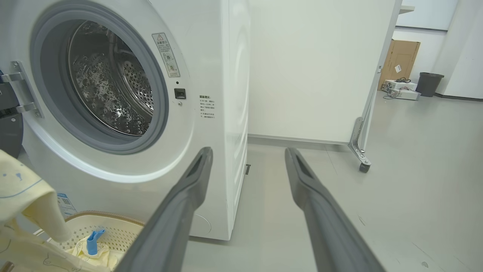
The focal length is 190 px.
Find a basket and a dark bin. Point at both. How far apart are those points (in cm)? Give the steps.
Basket: at (113, 222), depth: about 41.8 cm
Dark bin: at (429, 83), depth: about 237.5 cm
Difference in the image plane: about 299.2 cm
Depth difference = 237.5 - 41.8 = 195.7 cm
Total distance = sqrt(difference in the image plane^2 + depth difference^2) = sqrt(299.2^2 + 195.7^2) = 357.5 cm
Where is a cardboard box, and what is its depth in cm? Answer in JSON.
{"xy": [402, 56], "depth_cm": 245.6}
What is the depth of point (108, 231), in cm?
43.0
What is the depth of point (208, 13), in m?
0.24
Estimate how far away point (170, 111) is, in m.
0.33
